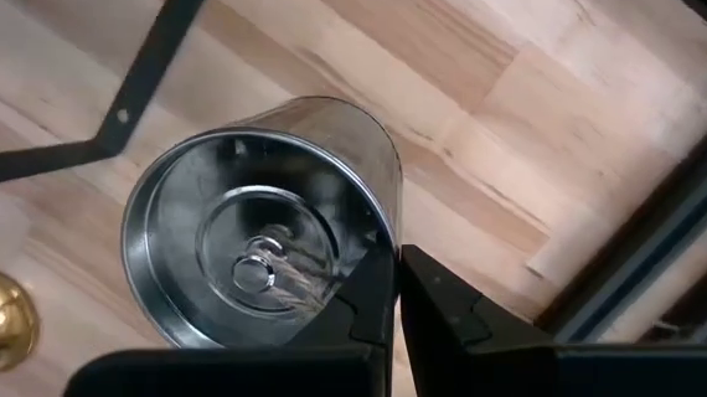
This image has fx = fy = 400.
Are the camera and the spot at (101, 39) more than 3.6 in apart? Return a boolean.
True
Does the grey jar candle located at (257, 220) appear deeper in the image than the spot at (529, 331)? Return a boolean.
True
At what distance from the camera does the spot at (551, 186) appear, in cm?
I'd estimate 20.9 cm.
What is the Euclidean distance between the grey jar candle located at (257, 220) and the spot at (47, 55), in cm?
Somewhere around 17.4 cm.
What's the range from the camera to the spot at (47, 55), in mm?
Its depth is about 202 mm.
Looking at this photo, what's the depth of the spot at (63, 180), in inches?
It's about 8.6 in away.
